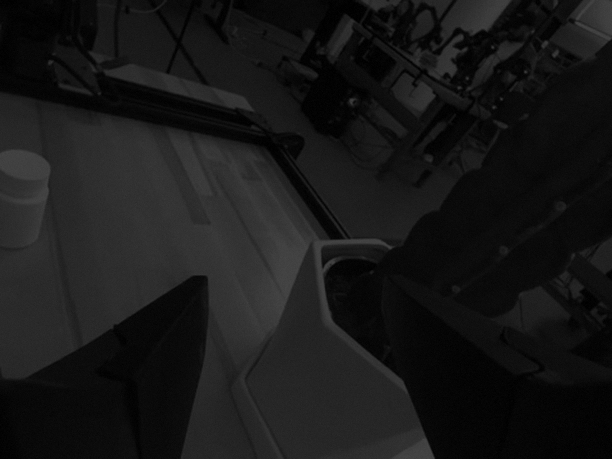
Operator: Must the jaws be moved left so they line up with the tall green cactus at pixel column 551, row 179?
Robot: No.
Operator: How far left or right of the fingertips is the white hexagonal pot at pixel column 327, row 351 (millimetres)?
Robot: 23 to the right
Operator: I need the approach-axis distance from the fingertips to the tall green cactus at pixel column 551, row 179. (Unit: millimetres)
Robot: 89
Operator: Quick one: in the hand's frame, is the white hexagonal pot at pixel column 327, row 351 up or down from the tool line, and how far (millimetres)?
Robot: 91 down
